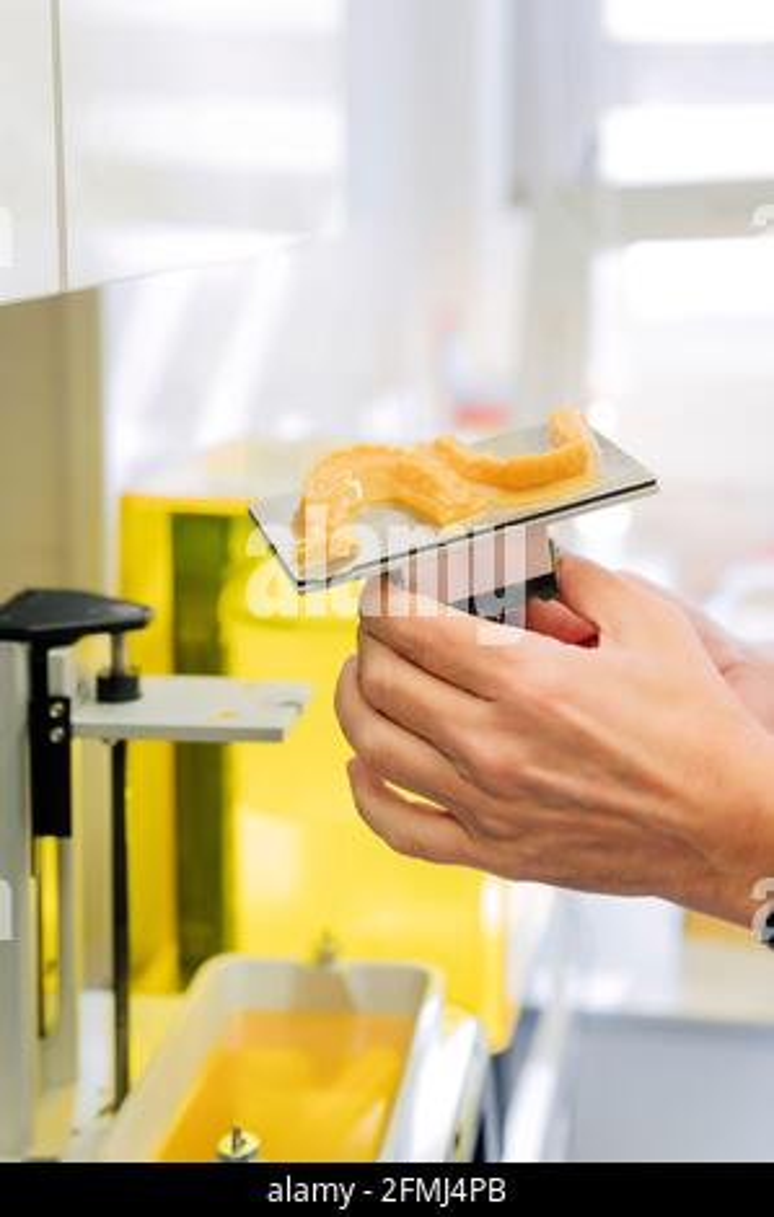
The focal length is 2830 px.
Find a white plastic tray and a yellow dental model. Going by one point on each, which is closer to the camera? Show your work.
White plastic tray: at (275, 995), depth: about 117.7 cm
Yellow dental model: at (428, 485), depth: about 91.1 cm
Compare the depths: 91.1 < 117.7
Answer: yellow dental model
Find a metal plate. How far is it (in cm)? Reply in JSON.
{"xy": [423, 537], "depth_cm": 88.8}
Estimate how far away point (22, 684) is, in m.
1.04
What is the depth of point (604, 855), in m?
0.92
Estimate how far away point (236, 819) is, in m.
1.29
